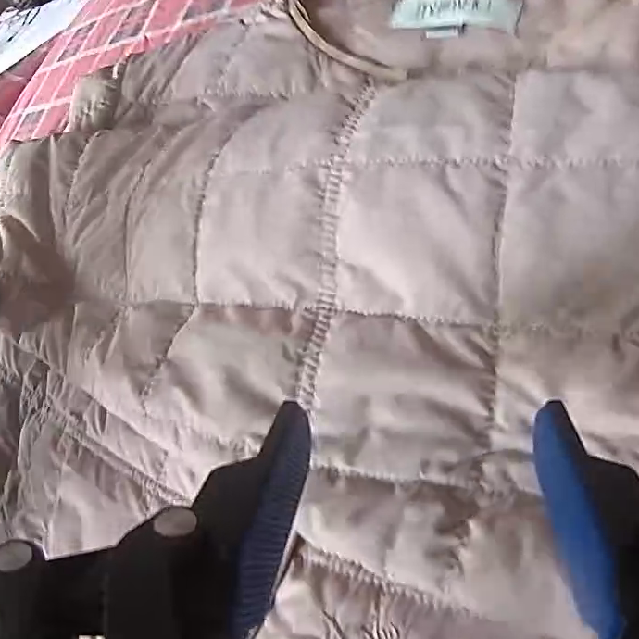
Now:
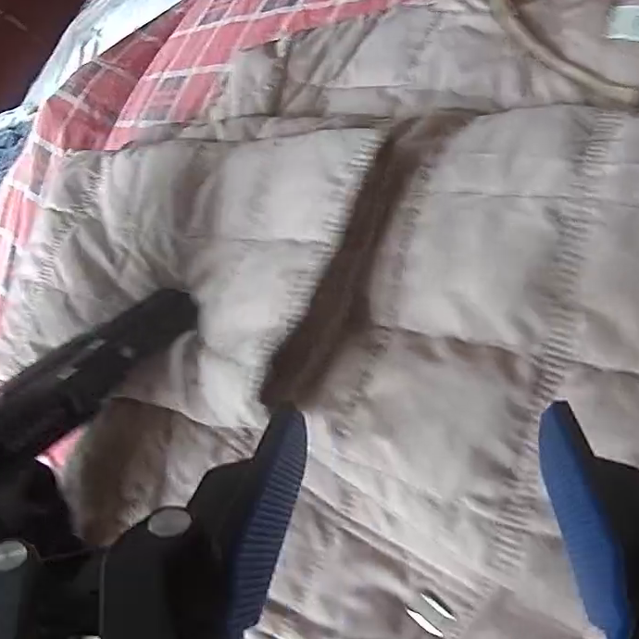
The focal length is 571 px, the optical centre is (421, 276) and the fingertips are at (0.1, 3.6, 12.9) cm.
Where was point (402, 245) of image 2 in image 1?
[195, 228]
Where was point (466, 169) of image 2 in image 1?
[242, 154]
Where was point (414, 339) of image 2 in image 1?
[209, 308]
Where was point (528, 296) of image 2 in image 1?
[295, 257]
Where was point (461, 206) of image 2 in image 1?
[237, 185]
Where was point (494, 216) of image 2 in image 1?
[263, 190]
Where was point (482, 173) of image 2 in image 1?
[255, 155]
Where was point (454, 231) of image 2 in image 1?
[231, 209]
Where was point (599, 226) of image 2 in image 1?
[350, 186]
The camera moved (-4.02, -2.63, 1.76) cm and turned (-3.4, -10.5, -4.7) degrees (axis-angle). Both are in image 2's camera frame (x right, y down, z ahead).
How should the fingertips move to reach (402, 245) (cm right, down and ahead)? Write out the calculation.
Same point in image 1: (195, 228)
Lens distortion: too large to triangulate
Depth ≈ 20.0 cm
Right of the camera = (x - centre x) * depth / focal length = (402 - 421) * 20.0 / 571 = -0.7 cm
Down from the camera = (y - centre y) * depth / focal length = (245 - 276) * 20.0 / 571 = -1.1 cm
From the fingertips = (right, down, depth) - fingertips = (-0.7, -1.1, 20.0) - (0.1, 3.6, 12.9) = (-0.8, -4.7, 7.1) cm
Between the fingers? no
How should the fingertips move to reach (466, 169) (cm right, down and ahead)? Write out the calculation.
Same point in image 1: (242, 154)
Lens distortion: too large to triangulate
Depth ≈ 19.2 cm
Right of the camera = (x - centre x) * depth / focal length = (466 - 421) * 19.2 / 571 = 1.5 cm
Down from the camera = (y - centre y) * depth / focal length = (169 - 276) * 19.2 / 571 = -3.6 cm
From the fingertips = (right, down, depth) - fingertips = (1.5, -3.6, 19.2) - (0.1, 3.6, 12.9) = (1.4, -7.2, 6.3) cm
Between the fingers? no
